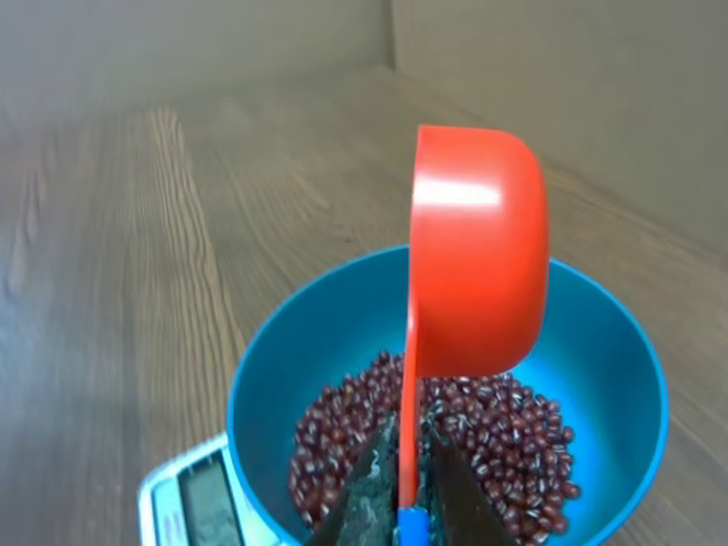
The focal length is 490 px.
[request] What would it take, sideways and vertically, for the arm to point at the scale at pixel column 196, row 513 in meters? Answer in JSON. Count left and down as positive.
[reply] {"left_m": 0.114, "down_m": 0.140}
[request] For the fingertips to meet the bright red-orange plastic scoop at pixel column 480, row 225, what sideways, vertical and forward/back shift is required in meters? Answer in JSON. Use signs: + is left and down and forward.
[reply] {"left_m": -0.011, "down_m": -0.040, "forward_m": 0.017}
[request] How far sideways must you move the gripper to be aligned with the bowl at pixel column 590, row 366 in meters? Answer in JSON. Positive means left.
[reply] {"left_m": -0.079}
